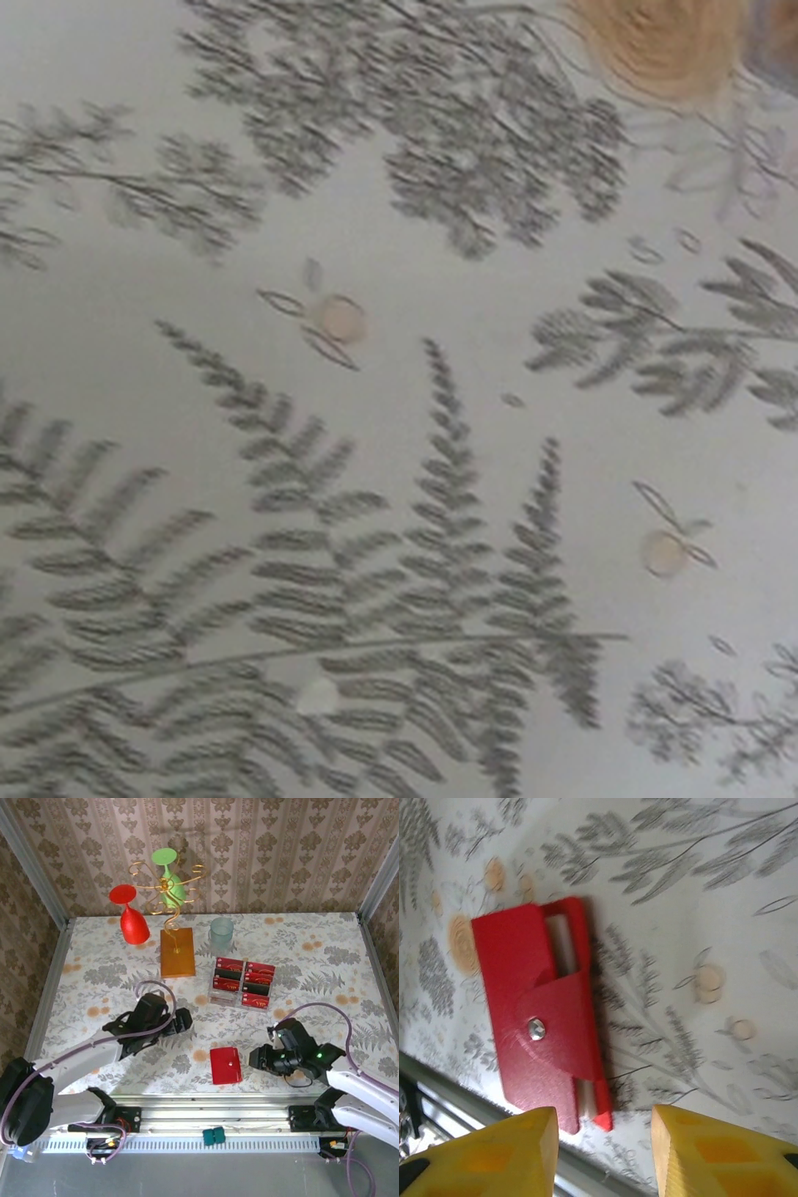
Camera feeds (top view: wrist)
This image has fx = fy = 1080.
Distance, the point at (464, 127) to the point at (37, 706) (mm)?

111 millimeters

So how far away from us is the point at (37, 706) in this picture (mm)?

150 millimeters

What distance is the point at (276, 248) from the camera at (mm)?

167 millimeters

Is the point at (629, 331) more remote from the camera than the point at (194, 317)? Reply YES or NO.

YES

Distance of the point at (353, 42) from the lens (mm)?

173 millimeters

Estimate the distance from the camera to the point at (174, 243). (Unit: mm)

160 millimeters

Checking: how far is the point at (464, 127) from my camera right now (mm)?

181 millimeters

